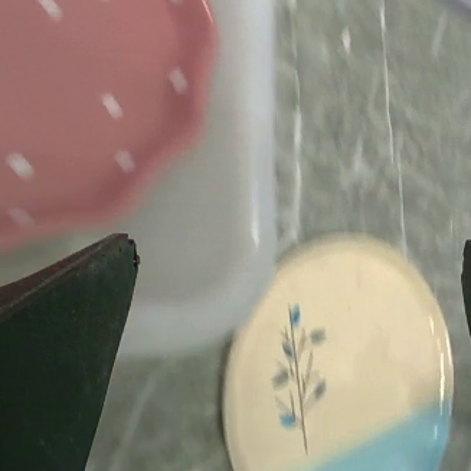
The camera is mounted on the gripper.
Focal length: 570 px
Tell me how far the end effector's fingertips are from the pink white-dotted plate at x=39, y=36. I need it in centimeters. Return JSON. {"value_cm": 14.1}
